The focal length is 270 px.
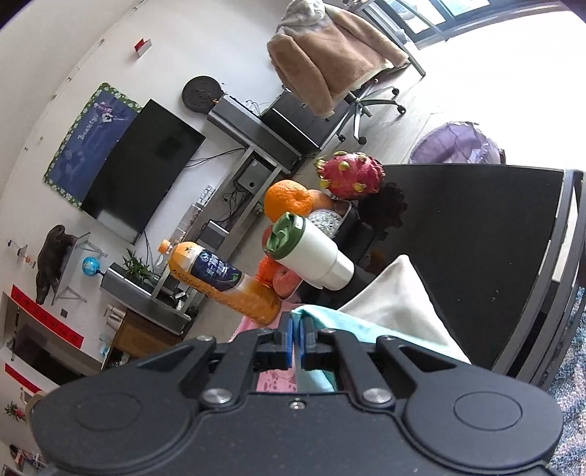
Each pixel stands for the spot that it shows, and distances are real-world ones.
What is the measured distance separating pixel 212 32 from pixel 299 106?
1332mm

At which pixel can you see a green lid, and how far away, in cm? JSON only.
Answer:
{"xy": [286, 237], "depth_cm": 43.0}

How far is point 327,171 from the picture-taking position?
1.835 ft

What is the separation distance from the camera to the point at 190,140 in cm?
219.5

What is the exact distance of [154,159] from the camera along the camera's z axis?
2.118 meters

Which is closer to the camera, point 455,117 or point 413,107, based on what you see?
point 455,117

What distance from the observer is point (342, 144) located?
1987mm

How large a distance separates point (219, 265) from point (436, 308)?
0.416m

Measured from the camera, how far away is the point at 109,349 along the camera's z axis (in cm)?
208.0

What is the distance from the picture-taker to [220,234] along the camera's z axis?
2.334m

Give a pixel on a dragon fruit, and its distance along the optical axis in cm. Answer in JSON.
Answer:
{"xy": [348, 176], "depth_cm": 53.3}

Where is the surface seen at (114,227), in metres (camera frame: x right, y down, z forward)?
(-1.717, -0.228, 2.118)

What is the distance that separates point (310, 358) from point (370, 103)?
1.967 m

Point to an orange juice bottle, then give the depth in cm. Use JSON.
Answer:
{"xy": [223, 286], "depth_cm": 54.6}

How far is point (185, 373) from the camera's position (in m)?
0.064

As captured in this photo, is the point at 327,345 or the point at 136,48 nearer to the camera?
the point at 327,345

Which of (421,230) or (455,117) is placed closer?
(421,230)

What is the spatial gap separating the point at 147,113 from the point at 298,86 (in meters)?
1.557

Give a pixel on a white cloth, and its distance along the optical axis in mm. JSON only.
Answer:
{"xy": [396, 304], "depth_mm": 324}

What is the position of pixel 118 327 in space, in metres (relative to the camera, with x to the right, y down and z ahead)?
(-1.689, 0.709, 2.075)

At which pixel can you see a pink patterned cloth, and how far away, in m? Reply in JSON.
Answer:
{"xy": [275, 381], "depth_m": 0.476}

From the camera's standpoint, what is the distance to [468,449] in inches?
1.32

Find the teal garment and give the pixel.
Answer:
(330, 322)
